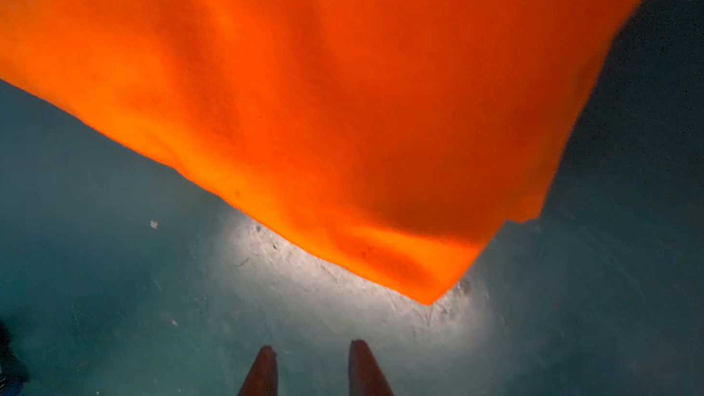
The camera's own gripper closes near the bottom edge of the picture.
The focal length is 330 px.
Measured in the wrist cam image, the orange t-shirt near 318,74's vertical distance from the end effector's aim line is 7.0 cm up.
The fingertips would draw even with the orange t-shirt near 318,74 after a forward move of 4.7 cm.
